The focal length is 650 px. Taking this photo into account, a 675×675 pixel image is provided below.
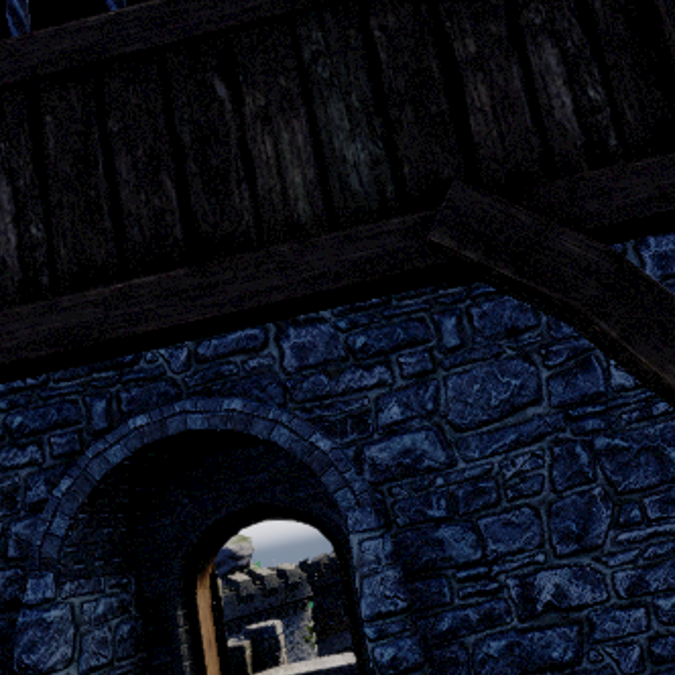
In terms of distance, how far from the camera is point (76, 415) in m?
6.74

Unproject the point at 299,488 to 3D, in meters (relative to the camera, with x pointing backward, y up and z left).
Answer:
(-7.40, -1.76, 0.40)

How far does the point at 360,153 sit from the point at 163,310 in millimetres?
710

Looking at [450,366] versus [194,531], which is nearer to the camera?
[450,366]

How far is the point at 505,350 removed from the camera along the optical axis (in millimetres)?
5940

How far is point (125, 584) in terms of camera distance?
286 inches

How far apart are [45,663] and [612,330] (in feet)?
20.3

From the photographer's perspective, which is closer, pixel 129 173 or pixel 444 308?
pixel 129 173

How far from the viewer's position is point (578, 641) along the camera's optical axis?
512 centimetres

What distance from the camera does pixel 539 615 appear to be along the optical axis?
207 inches

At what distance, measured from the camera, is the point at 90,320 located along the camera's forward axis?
6.33ft

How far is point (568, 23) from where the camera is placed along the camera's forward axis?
1.90 meters

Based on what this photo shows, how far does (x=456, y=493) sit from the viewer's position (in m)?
5.70

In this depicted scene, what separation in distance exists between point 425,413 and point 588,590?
83.5 inches

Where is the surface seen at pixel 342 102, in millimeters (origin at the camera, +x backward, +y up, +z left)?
(-1995, 670, -30)

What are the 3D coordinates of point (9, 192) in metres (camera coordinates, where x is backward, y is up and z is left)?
(-2.16, 0.42, 0.97)

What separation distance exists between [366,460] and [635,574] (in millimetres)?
2575

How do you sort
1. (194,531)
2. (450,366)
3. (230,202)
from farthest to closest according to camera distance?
(194,531)
(450,366)
(230,202)

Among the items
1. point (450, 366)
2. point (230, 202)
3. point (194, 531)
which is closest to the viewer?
point (230, 202)

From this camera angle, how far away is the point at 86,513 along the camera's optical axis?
653 cm

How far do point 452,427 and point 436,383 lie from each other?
450 millimetres

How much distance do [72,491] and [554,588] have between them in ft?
15.0

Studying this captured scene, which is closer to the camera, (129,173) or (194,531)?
(129,173)
